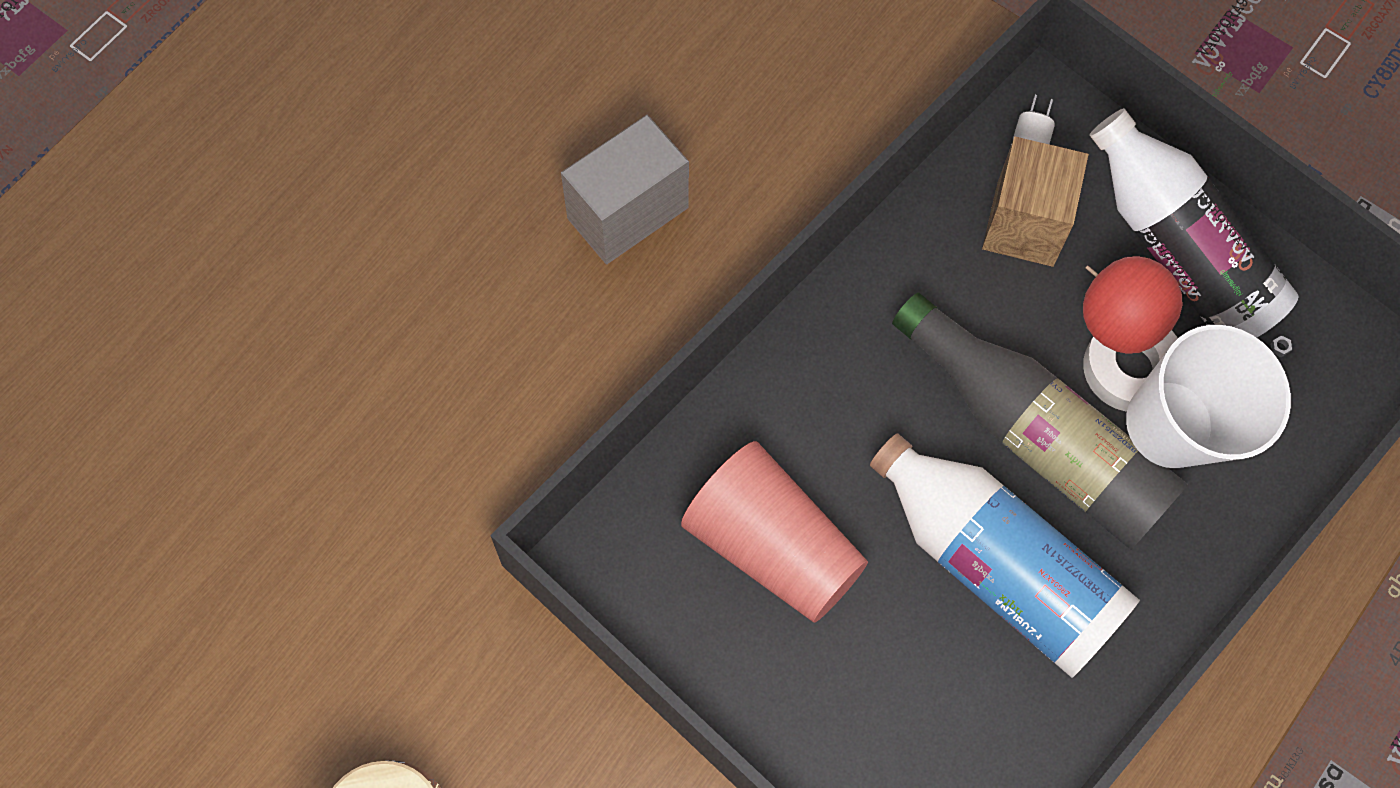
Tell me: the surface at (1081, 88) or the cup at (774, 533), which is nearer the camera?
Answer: The cup at (774, 533)
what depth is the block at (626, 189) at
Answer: 3.9 ft
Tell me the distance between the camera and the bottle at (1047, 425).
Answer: 3.7 ft
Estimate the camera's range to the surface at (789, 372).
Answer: 4.0 ft
